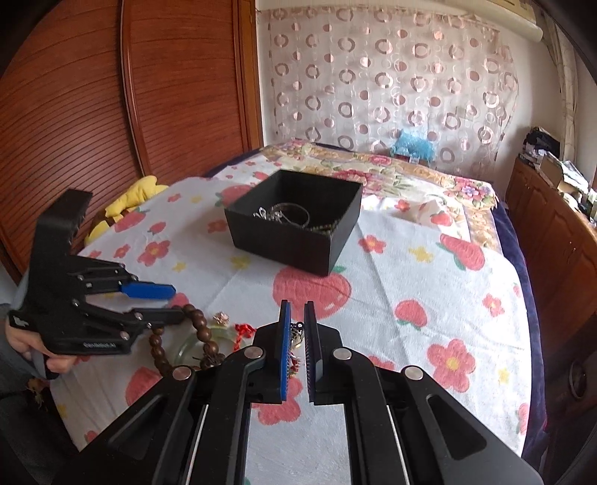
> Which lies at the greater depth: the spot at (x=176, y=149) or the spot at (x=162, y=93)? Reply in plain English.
The farther one is the spot at (x=176, y=149).
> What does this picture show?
Two black grippers, one held by a person's hand at the left, are over a bed with a strawberry-print cloth, where jewelry lies near an open black box.
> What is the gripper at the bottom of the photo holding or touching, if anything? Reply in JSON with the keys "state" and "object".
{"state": "unclear", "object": "possibly a small piece of beaded or metallic jewelry seen between and behind the jaw tips"}
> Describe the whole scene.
A bedroom is seen from above a bed covered with a white cloth printed with strawberries and flowers. An open black box with jewelry inside sits on the cloth, with a brown bead bracelet and other jewelry nearer the camera, while a hand at the left holds a second black gripper. Wooden wardrobe doors stand on the left, a patterned curtain hangs at the back, and a wooden cabinet with items on top is on the right.
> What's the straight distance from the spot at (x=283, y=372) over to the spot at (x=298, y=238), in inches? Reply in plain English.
About 6.2 inches.
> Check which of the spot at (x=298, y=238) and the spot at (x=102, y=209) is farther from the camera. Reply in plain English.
I'd go with the spot at (x=102, y=209).
